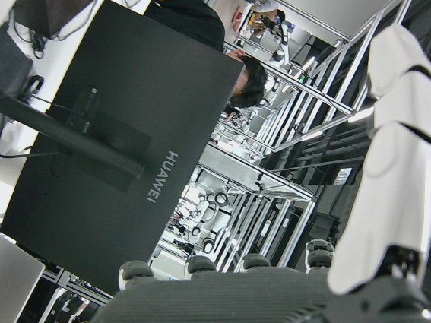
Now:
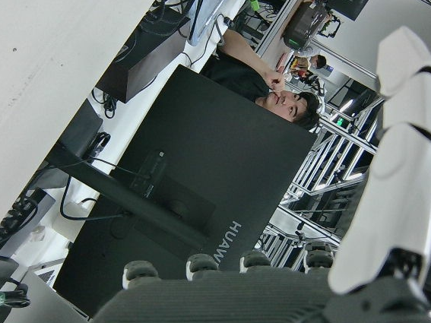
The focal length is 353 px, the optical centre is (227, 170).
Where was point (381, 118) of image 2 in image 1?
moved
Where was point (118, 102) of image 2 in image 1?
[46, 41]
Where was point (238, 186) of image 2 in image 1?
[172, 117]
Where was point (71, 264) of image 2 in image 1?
[15, 205]
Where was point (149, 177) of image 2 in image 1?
[84, 114]
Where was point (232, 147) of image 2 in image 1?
[164, 78]
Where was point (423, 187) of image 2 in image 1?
moved
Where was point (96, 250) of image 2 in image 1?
[38, 189]
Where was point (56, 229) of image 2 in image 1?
out of view
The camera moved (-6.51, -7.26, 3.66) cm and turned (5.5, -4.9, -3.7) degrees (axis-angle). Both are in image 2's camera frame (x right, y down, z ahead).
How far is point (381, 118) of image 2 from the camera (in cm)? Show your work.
Match in image 1: it moved, so can't triangulate
Depth by eye ≈ 9.6 cm
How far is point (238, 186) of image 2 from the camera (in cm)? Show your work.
Match in image 1: (172, 117)
Lens distortion: small
With the camera's turn undone = (172, 117) rotated by (-5.5, 4.9, 3.7) degrees = (205, 149)
Shift in y = 149 - 186 = -37 px
Pixels from centre = 149 - 170 = -21 px
Depth = (focal length * move down - pixels from centre * move ahead) / shift = (353 * (-7.26) - (-21) * 3.66) / (-37) = (-2562.78 - (-76.86)) / (-37) = -2485.92 / (-37) = 67.2 cm
